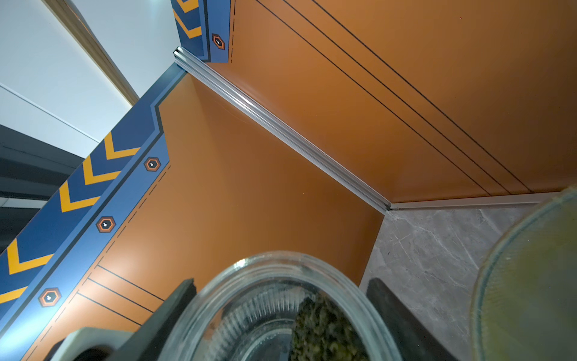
distance the surface at 396,339 to the surface at 339,239 - 72.6 cm
distance from camera to the surface at 79,199 - 56.3 cm
estimated depth of the surface at 75,15 - 132.4 cm
deeper object, the surface at 520,254 vs the surface at 415,69 - The surface at 415,69
the surface at 339,239/the surface at 61,217 closer to camera - The surface at 61,217
